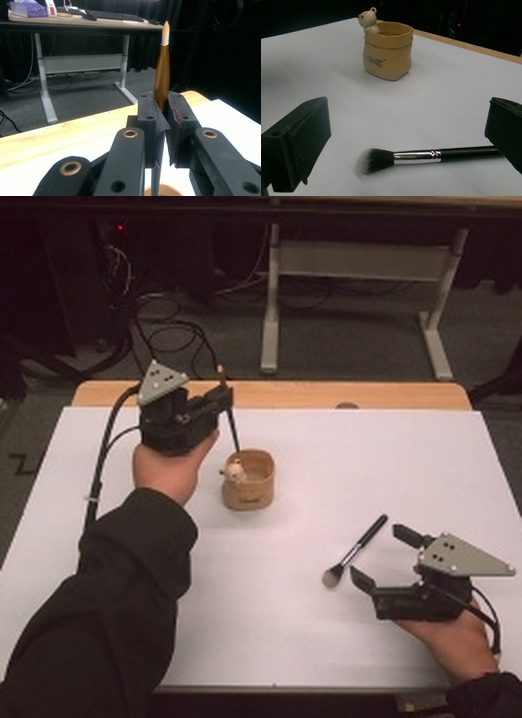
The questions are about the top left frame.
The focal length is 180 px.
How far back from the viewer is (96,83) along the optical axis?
199.1 centimetres

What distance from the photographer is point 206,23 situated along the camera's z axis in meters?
1.282

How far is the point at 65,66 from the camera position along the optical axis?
1.585 metres

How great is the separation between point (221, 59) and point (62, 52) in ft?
4.172

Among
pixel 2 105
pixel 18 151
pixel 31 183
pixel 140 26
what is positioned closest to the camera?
pixel 31 183

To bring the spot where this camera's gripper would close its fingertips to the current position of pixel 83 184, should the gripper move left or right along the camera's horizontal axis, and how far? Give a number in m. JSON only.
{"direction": "left", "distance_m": 0.031}

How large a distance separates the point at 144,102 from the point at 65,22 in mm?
1034

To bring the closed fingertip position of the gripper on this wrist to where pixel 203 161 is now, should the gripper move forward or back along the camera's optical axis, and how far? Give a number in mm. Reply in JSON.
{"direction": "back", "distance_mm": 51}

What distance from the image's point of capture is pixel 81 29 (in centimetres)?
95.9

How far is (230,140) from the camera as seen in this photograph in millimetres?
401

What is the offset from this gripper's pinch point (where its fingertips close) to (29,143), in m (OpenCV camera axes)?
(-0.216, 0.082, 0.250)

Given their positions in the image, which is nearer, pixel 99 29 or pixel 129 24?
pixel 99 29

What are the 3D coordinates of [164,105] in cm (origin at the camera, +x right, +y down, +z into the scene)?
(2.0, 0.5, 10.4)

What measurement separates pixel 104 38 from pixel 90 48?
0.159 meters

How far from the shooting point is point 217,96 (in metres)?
1.310

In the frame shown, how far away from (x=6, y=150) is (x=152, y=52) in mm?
2137

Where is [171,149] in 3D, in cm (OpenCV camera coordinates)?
(2.0, 2.5, 8.4)

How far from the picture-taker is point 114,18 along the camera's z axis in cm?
126.4

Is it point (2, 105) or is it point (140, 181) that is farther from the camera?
point (2, 105)

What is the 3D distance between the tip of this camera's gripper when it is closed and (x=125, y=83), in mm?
1979

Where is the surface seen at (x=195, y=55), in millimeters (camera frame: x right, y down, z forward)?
(522, -337, 1388)

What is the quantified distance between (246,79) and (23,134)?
1.217 m

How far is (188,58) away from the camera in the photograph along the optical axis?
4.571ft

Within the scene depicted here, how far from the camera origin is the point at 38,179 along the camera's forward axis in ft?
0.923

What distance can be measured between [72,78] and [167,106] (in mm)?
2033

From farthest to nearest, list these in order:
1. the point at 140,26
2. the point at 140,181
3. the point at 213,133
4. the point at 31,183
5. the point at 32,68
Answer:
the point at 32,68 → the point at 140,26 → the point at 31,183 → the point at 213,133 → the point at 140,181

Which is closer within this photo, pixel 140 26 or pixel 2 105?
pixel 140 26
